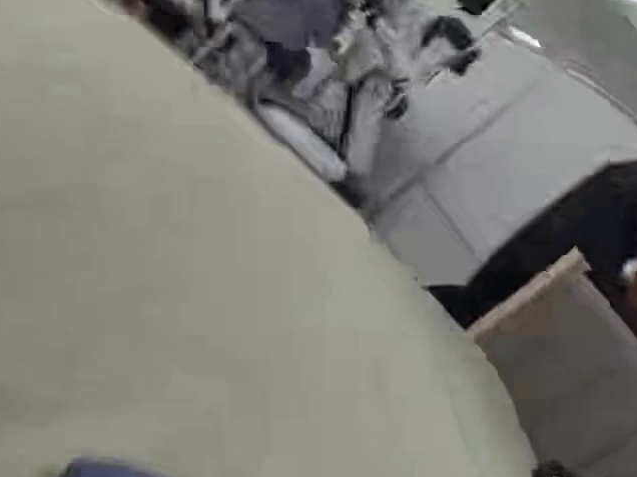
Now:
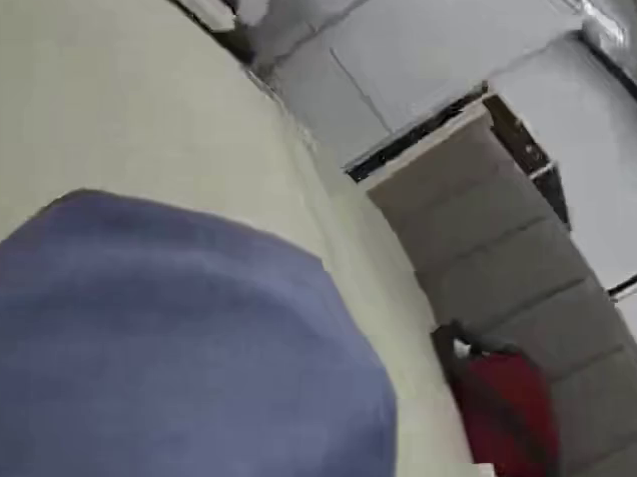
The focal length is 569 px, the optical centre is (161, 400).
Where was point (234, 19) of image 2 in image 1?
[345, 168]
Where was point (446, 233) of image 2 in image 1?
[546, 377]
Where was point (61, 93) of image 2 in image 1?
[264, 256]
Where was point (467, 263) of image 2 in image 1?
[565, 405]
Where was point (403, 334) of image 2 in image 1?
[510, 471]
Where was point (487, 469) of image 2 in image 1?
out of view
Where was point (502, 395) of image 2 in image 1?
out of view
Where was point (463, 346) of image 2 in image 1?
out of view
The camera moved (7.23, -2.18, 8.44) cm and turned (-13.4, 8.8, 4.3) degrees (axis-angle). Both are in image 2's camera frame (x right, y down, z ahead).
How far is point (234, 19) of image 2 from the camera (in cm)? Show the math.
Match in image 1: (345, 168)
Lens distortion: too large to triangulate
Estimated depth ≈ 214.3 cm
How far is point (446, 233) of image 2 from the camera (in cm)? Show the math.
Match in image 1: (546, 377)
Lens distortion: too large to triangulate
Estimated depth ≈ 110.6 cm
